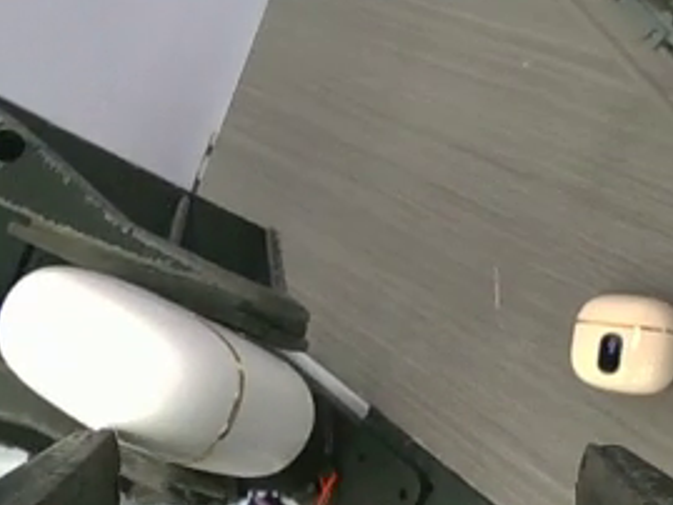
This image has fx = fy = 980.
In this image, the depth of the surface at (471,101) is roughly 57.4 centimeters.
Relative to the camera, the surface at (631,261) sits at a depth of 47.1 centimeters.
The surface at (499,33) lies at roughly 56.7 centimeters from the camera.
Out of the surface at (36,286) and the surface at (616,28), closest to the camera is the surface at (36,286).
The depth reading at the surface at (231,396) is 15.2 centimeters.
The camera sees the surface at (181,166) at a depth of 83.9 centimeters.
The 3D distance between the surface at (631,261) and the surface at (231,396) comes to 35.7 centimeters.
